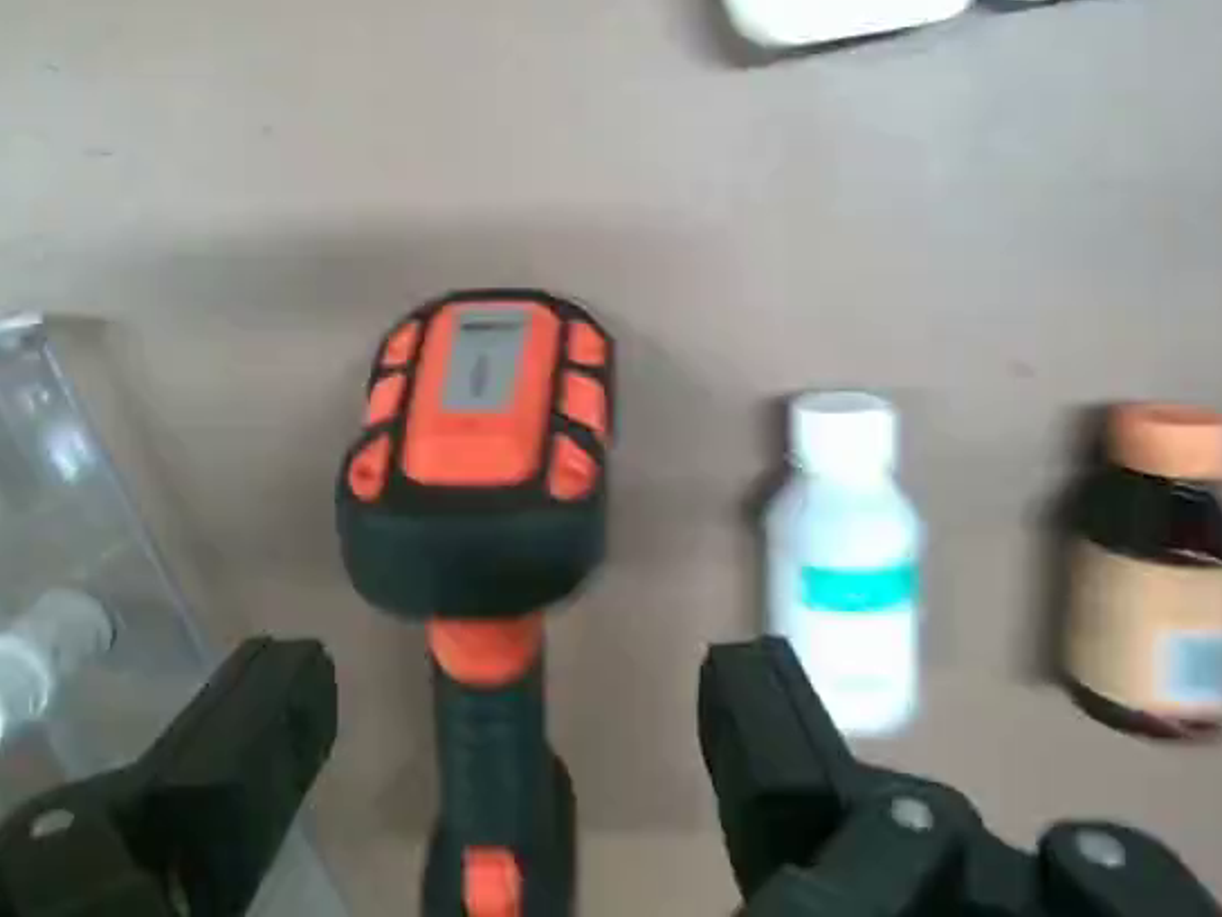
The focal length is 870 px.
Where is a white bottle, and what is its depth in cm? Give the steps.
Pixel: (845, 533)
Edge pixels: (769, 563), (917, 563)
Apparent size = 917 − 769 = 148 px
Physical size ≈ 4.3 cm
Depth = focal length × physical size ÷ apparent size = 870 × 4.3 ÷ 148 = 25.3 cm
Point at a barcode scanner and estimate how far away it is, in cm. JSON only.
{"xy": [475, 468], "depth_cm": 19.9}
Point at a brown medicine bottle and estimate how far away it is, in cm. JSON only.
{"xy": [1160, 585], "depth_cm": 25.6}
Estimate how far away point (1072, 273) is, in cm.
27.3
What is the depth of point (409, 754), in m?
0.322
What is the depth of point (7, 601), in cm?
31.3
